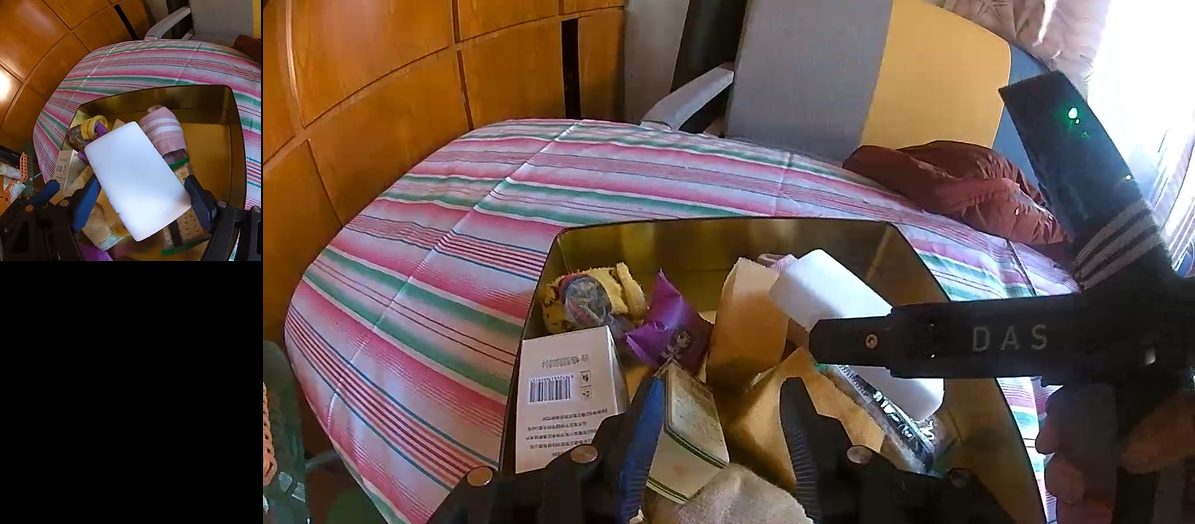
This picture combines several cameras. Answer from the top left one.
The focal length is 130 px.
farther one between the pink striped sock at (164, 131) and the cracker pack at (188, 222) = the pink striped sock
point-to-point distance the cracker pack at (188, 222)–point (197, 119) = 14.2 cm
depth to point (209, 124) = 16.6 cm
